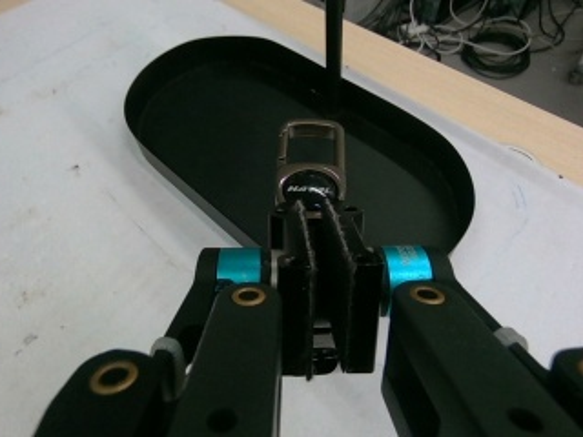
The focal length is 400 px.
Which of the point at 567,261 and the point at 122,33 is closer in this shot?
the point at 567,261

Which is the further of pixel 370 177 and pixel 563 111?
pixel 563 111

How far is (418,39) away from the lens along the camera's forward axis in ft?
4.53

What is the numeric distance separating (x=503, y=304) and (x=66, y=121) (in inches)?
15.11

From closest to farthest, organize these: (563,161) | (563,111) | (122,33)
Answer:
(563,161) → (122,33) → (563,111)

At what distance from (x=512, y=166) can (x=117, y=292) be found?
301mm

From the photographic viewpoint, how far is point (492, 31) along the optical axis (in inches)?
54.65

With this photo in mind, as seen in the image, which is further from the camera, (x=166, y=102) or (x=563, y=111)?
(x=563, y=111)

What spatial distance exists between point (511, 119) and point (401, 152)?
4.80 inches

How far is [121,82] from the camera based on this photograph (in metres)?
0.38

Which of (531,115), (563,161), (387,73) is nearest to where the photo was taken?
(563,161)

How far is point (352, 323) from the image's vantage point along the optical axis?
8.1 centimetres

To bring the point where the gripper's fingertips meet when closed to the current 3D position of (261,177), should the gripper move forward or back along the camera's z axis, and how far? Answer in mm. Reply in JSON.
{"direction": "forward", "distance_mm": 196}

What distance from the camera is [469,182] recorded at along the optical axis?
264 mm

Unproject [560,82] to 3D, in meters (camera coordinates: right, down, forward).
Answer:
(0.835, -0.423, 1.269)

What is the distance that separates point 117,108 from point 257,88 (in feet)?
0.44

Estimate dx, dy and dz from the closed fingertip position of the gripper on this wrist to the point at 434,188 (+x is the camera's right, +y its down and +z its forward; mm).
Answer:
(101, -28, 181)

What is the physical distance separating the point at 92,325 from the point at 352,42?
366 mm

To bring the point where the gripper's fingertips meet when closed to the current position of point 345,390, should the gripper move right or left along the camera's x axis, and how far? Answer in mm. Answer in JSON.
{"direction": "right", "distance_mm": 27}

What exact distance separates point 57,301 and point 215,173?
145 mm

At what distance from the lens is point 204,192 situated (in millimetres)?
303

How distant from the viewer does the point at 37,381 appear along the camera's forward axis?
0.759 feet

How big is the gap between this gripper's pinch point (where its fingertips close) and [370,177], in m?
0.20

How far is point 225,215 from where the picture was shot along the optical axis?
0.27 meters

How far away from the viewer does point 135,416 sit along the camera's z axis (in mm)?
48

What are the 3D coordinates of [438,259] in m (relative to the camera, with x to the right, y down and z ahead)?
(0.032, 0.009, 0.087)

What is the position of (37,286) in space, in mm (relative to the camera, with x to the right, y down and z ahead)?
(-177, 48, 265)
